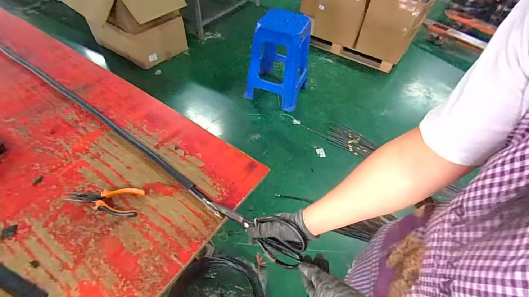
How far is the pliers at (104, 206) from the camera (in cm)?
56.3
